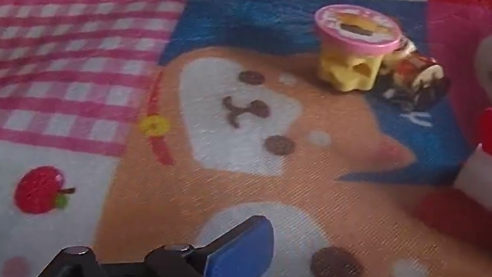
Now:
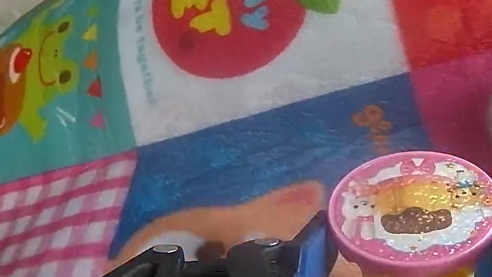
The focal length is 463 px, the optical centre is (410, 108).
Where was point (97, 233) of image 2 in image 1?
[147, 45]
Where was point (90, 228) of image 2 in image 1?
[140, 41]
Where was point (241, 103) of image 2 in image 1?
out of view
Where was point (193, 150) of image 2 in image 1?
[240, 8]
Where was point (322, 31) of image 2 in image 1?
out of view
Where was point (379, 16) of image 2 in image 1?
out of view
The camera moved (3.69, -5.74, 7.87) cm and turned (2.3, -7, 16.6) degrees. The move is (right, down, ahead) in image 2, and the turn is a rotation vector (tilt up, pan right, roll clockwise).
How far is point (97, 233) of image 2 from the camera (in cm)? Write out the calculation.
In image 1: (147, 45)
Lens distortion: too large to triangulate
Depth by eye ≈ 22.0 cm
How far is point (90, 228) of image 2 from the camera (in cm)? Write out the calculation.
In image 1: (140, 41)
Lens distortion: too large to triangulate
Depth by eye ≈ 22.3 cm
